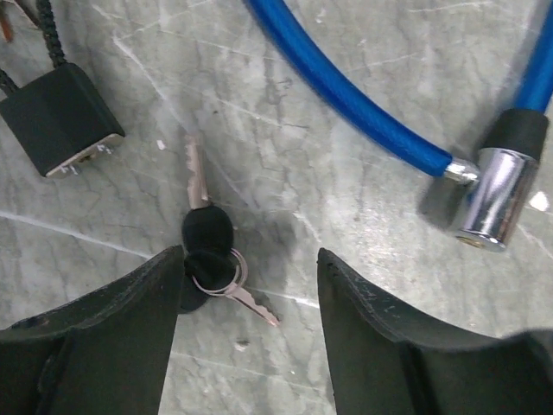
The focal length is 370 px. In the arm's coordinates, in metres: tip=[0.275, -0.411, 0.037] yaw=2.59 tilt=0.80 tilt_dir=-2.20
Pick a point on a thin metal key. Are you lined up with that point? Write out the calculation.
Thin metal key: pixel (232, 291)
Going straight down, the gripper lands at: (249, 244)
Offset right in the picture: about -0.008 m
Offset up in the picture: about -0.021 m
Picture right, in the arm's axes = (cos(yaw), sin(yaw)) = (cos(2.59), sin(2.59)) = (-0.852, 0.524)
Picture up, in the arm's axes = (-sin(yaw), cos(yaw)) = (-0.524, -0.852)
Move = offset right * picture right + offset up * picture up = -0.008 * (-0.852, 0.524) + (-0.021) * (-0.524, -0.852) = (0.018, 0.014) m
New position = tip + move = (0.275, -0.411) + (0.018, 0.014) = (0.293, -0.397) m
Distance to move = sqrt(0.018^2 + 0.014^2) = 0.023 m
Lined up (within 0.02 m)? 0.023 >= 0.02, so no
